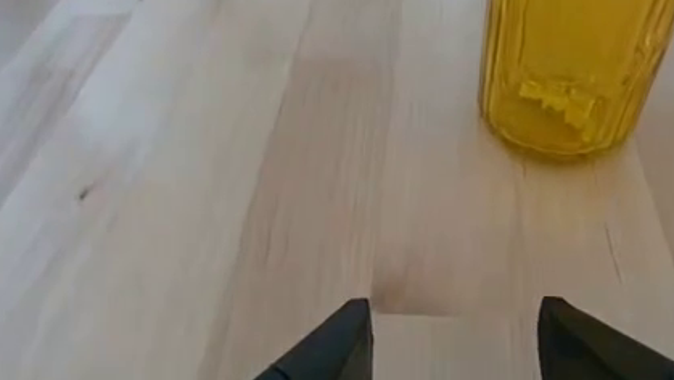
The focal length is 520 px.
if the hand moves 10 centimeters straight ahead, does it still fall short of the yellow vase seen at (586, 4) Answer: No
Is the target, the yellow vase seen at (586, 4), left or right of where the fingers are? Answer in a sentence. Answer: The yellow vase seen at (586, 4) is positioned to the gripper's right.
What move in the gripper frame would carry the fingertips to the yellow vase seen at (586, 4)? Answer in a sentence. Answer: Measured from the fingertips in gripper coordinates, the yellow vase seen at (586, 4) lies 4.1 centimeters right, 6.7 centimeters up and 6.7 centimeters forward.
